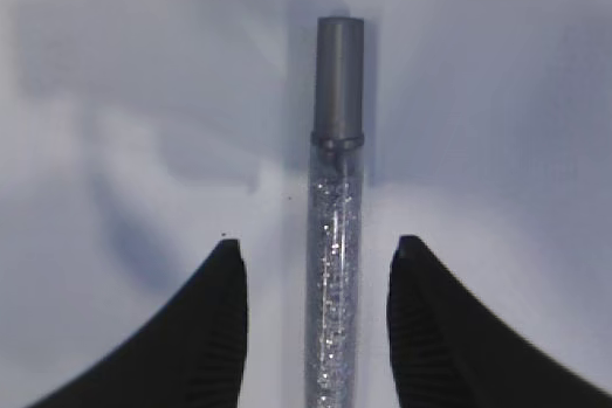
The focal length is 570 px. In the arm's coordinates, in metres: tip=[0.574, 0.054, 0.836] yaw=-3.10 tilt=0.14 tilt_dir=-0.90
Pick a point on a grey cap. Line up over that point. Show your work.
Grey cap: pixel (339, 83)
Spot straight below the gripper: (320, 196)
Gap right in the picture: about 0.004 m
Gap up in the picture: about 0.029 m
Picture right, in the arm's axes = (cos(yaw), sin(yaw)) = (cos(-3.10), sin(-3.10)) = (-0.999, -0.042)
Picture up, in the arm's axes = (-sin(yaw), cos(yaw)) = (0.042, -0.999)
Move = gap right * picture right + gap up * picture up = 0.004 * (-0.999, -0.042) + 0.029 * (0.042, -0.999) = (-0.003, -0.029) m
Goal = tip + move = (0.574, 0.054) + (-0.003, -0.029) = (0.571, 0.025) m
Distance to move = sqrt((-0.003)^2 + (-0.029)^2) = 0.029 m
Lined up before the move (within 0.02 m)? 0.029 >= 0.02, so no
